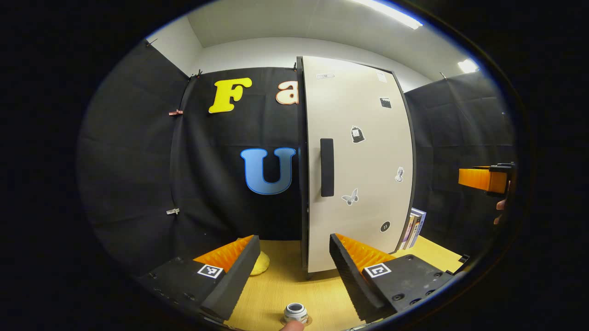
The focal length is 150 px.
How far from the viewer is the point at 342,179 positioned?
314 millimetres

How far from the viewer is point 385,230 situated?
33.8cm

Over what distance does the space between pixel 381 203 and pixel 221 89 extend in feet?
3.732

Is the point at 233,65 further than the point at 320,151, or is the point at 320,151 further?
the point at 233,65

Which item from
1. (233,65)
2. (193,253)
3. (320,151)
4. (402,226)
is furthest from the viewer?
(233,65)

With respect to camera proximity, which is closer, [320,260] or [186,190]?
[320,260]

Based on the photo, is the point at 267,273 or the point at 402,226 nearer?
the point at 402,226

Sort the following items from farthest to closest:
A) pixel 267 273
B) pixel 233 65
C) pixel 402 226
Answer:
pixel 233 65 → pixel 267 273 → pixel 402 226

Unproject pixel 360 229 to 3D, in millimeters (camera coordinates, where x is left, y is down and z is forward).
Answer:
(-176, 185, 326)

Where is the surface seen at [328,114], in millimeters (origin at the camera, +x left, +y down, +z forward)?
(-80, -137, 309)

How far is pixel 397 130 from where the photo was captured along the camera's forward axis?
0.329 meters

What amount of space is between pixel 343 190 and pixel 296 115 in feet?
2.345

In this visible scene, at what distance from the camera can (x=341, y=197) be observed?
0.316 meters

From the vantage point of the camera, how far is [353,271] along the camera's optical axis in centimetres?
7.0

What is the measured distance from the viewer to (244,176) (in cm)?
82.1

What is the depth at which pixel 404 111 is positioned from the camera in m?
0.332

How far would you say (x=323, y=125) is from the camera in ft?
1.011

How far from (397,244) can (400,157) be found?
1.148 feet

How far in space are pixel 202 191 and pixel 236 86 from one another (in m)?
0.826

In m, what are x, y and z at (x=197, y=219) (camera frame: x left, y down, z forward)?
(0.635, 0.397, 0.772)

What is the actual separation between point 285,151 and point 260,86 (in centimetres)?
55.8

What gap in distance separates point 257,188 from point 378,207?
2.167 feet

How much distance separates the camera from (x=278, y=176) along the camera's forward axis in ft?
2.751
